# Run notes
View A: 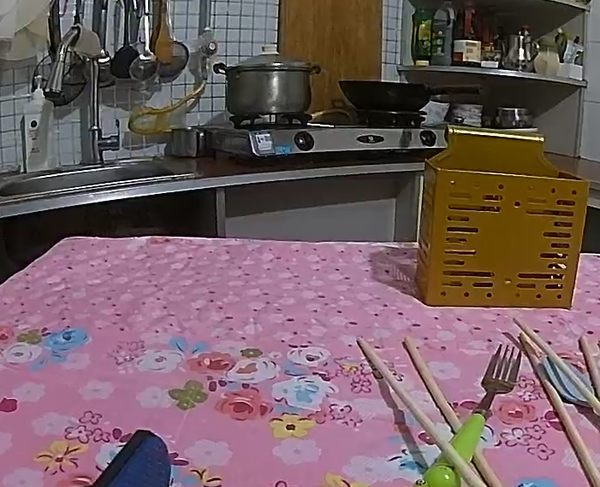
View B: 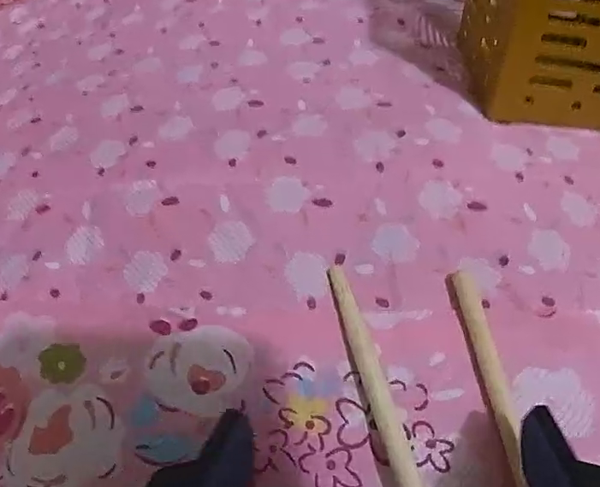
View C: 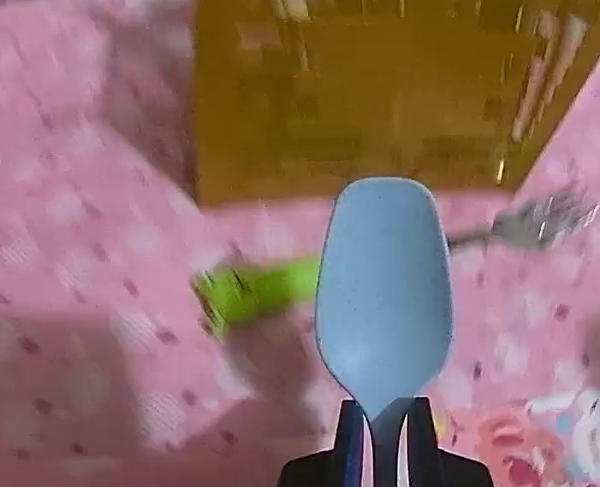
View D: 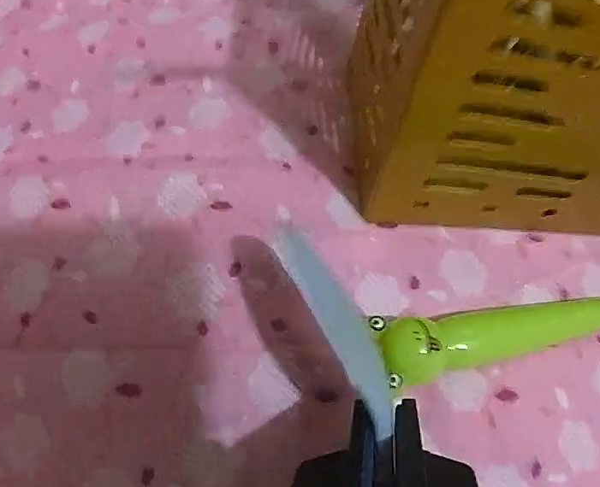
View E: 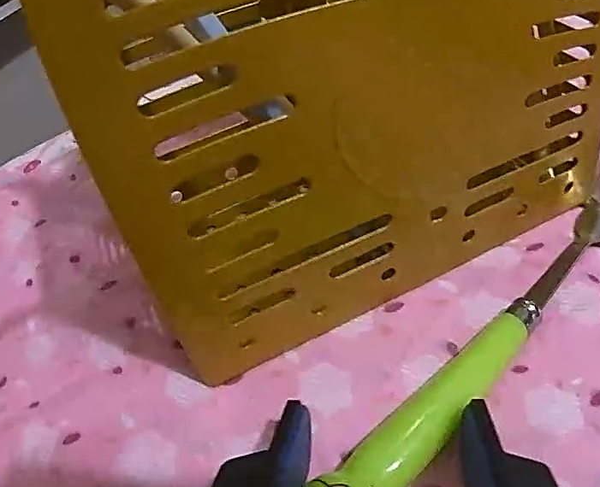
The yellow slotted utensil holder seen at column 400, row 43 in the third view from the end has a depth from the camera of 16.9 cm.
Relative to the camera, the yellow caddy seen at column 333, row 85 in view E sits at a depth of 10.7 cm.
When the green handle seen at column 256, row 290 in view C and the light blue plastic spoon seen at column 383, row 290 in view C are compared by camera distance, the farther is the green handle.
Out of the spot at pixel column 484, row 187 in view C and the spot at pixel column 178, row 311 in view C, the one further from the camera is the spot at pixel column 484, row 187 in view C.
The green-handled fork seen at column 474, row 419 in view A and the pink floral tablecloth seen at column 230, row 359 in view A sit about 18.1 cm from each other.
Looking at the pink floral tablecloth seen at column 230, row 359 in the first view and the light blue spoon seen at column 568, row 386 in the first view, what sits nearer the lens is the light blue spoon.
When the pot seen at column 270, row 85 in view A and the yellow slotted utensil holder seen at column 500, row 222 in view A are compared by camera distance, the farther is the pot.
